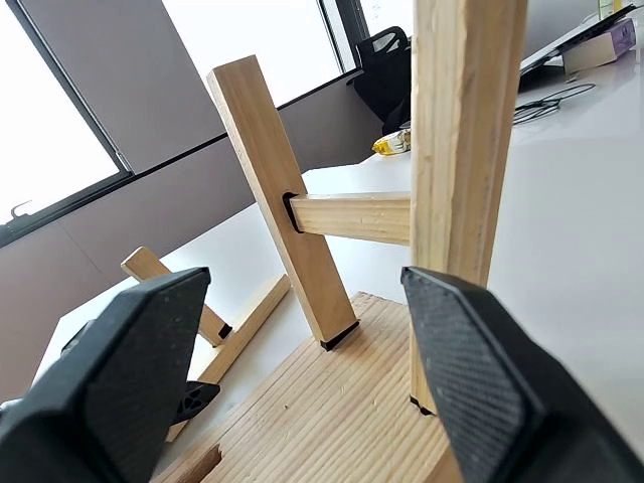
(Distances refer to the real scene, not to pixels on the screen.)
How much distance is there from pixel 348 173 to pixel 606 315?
0.613m

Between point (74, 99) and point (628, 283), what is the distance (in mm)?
1680

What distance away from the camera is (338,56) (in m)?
1.825

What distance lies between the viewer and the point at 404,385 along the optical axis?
18.8 centimetres

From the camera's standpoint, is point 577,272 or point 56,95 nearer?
point 577,272

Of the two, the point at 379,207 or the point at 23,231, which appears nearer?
the point at 379,207

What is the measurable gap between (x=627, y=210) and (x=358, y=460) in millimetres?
313

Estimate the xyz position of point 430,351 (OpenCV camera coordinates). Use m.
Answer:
(0.033, 0.026, 0.085)

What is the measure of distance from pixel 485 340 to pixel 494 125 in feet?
0.249

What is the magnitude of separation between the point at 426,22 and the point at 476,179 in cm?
5.1

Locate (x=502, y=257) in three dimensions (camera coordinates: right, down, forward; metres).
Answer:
(0.178, -0.002, 0.287)

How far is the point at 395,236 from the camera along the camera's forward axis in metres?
0.149

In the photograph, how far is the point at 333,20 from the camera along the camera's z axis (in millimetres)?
1746

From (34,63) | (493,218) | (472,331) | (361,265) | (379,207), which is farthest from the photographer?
(34,63)

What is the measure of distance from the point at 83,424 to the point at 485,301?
0.273ft

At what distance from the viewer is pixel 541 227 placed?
0.297 metres

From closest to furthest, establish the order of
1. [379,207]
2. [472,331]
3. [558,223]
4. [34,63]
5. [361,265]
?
1. [472,331]
2. [379,207]
3. [558,223]
4. [361,265]
5. [34,63]

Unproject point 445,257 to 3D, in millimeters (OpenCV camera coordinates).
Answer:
(51, -1, 118)

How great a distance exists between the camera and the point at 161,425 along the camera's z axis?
0.246ft

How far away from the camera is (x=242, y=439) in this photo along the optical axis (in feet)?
0.669

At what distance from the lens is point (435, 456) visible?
0.150m

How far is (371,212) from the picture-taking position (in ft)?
0.513

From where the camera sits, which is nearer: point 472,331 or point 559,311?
point 472,331
